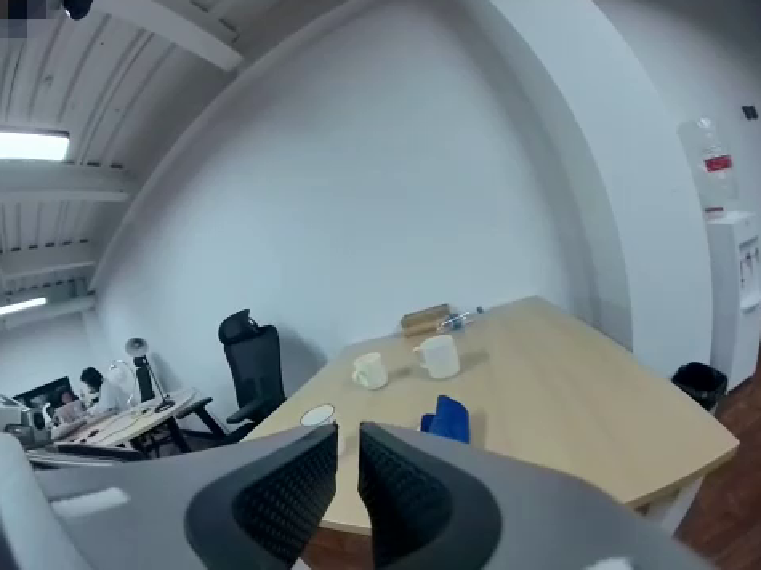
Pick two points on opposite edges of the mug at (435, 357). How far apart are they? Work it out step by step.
True size ≈ 10.5 cm
Opposite edges: (419, 363), (457, 351)
Apparent size = √((457 − 419)² + (363 − 351)²) = 40 px
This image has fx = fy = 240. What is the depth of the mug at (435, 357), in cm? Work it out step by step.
Distance from the camera = focal length × true size ÷ apparent size = 240 × 10.5 ÷ 40 = 63.0 cm
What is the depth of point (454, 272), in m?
1.065
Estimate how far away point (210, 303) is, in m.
1.725
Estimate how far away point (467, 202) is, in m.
0.973
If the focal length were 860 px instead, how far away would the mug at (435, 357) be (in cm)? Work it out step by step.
Distance from the camera = focal length × true size ÷ apparent size = 860 × 10.5 ÷ 40 = 225.8 cm
